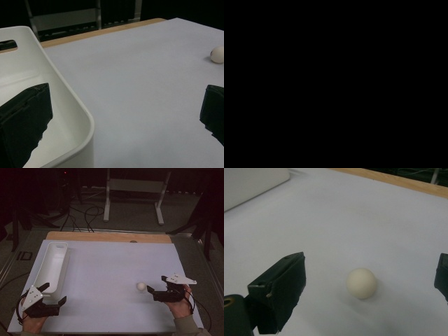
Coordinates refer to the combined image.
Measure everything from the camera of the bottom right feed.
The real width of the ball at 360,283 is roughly four centimetres.
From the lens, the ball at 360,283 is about nineteen centimetres away.
